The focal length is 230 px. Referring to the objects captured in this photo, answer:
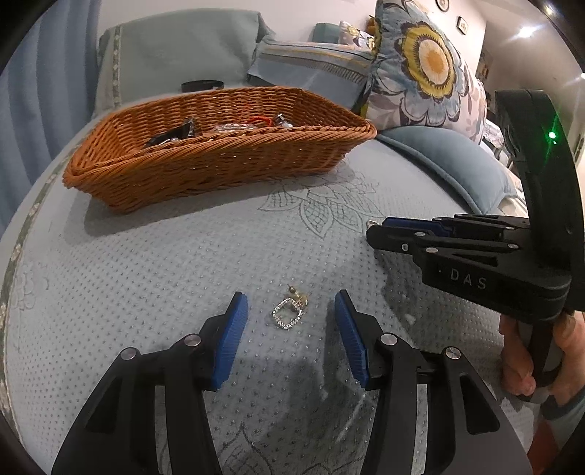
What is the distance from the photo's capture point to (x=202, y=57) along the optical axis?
690mm

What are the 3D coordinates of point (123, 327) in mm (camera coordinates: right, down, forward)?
(-98, 50, 97)

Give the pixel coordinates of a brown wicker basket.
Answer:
(219,157)

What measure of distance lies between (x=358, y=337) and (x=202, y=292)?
9.0 cm

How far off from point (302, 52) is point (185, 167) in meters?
0.709

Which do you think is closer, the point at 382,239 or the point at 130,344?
the point at 130,344

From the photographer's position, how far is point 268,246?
6.06 inches

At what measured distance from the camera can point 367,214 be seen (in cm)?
19.5

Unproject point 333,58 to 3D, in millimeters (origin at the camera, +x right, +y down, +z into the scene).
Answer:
(114, -499, 454)

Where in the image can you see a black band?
(202, 85)

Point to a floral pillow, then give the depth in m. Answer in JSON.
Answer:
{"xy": [421, 69], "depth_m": 0.288}

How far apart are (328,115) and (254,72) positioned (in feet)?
2.718

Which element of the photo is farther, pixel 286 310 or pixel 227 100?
pixel 227 100

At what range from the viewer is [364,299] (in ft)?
0.437

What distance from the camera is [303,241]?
16.1cm

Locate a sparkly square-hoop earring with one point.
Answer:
(290,311)

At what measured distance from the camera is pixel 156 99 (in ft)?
1.964

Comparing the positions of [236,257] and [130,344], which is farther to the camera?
[236,257]

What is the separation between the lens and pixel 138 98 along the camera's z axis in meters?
0.649

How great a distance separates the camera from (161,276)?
0.125 metres
